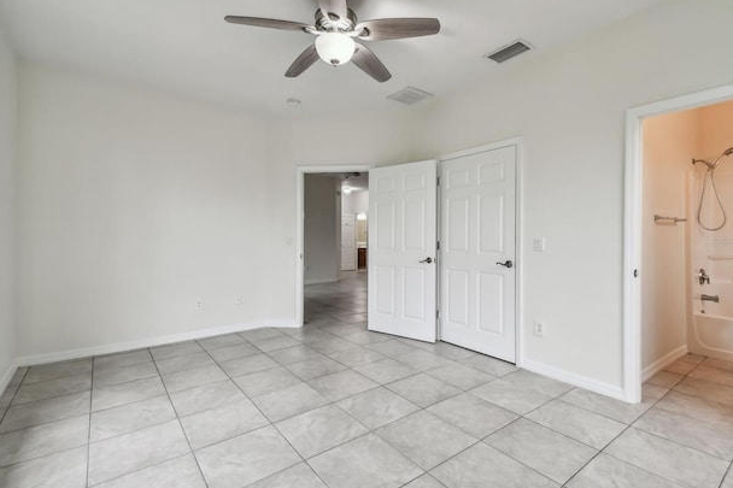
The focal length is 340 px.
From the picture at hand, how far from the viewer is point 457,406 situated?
243 centimetres

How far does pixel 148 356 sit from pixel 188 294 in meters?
0.77

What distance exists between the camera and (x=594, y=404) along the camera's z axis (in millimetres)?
2460

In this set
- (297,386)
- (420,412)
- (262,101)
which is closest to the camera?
(420,412)

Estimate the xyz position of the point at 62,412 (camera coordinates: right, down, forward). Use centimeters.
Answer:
(-209, 116, 238)

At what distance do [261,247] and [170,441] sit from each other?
276 centimetres

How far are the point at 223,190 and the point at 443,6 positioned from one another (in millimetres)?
3135

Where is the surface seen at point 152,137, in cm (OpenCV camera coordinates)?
(-234, -116, 378)

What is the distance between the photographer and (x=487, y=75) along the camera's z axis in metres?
3.35

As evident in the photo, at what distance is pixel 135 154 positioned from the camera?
368cm

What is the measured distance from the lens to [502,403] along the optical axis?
8.16 feet

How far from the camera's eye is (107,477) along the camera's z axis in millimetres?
1733

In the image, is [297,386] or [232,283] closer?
[297,386]

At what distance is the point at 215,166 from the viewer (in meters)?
4.19

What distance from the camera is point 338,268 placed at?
9.29 metres

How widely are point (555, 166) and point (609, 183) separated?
1.46 ft

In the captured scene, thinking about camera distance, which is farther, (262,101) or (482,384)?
(262,101)

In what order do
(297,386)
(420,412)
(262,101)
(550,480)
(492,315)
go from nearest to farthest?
(550,480)
(420,412)
(297,386)
(492,315)
(262,101)

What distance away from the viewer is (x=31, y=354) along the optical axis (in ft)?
10.6

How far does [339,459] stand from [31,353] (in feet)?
10.7

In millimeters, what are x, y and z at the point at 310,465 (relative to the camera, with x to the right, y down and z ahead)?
(-294, 1162, 1812)

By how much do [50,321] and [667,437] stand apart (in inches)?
196
